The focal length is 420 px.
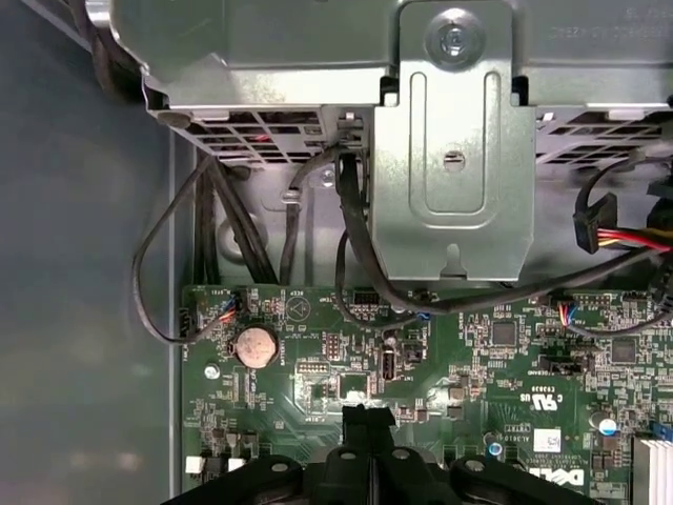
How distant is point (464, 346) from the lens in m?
0.205

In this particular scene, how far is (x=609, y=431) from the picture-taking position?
0.194 m

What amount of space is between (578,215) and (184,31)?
156 millimetres

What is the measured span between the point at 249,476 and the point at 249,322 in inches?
4.57

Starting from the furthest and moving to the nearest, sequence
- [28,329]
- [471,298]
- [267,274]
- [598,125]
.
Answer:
[267,274], [471,298], [598,125], [28,329]

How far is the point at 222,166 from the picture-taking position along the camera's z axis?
210 mm

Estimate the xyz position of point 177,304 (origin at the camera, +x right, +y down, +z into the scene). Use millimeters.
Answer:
(-80, 23, 207)

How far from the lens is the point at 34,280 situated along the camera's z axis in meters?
0.117

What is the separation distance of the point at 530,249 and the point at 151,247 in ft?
0.611

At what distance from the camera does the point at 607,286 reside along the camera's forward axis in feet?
0.695

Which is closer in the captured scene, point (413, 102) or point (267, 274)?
point (413, 102)

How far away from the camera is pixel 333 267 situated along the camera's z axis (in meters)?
0.222

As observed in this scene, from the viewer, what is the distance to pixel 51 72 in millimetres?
123

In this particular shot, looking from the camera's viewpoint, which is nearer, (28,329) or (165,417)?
(28,329)

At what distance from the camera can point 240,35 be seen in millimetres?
127

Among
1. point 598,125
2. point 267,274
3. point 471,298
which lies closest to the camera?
point 598,125

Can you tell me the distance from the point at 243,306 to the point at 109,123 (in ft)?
0.328

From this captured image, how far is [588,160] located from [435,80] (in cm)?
11.8

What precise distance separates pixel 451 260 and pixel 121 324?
0.128 meters

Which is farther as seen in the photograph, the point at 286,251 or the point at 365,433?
the point at 286,251

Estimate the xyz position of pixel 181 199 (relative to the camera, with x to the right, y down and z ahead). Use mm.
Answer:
(-70, -27, 188)

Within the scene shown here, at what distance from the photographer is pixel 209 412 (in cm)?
21.2

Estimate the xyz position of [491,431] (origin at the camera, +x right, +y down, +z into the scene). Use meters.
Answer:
(0.077, 0.086, 0.205)
